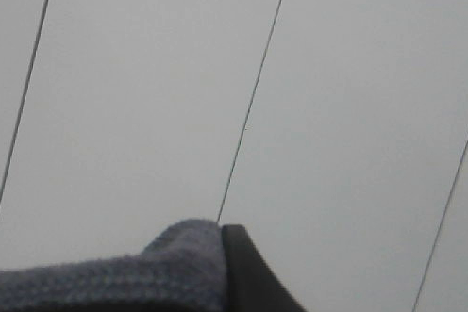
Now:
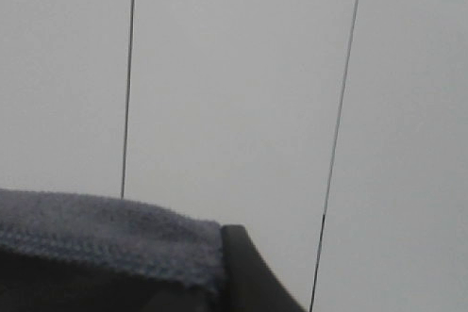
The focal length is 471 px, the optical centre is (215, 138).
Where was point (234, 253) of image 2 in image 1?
on the gripper
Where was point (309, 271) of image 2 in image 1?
hidden
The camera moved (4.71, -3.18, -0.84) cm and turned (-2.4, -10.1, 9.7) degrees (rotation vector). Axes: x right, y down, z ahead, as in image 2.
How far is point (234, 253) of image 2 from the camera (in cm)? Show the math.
In image 1: it moves with the camera, so can't triangulate
Depth by eye ≈ 9.9 cm
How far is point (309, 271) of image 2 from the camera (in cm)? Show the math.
In image 1: hidden, so can't triangulate
Depth by eye ≈ 46.6 cm
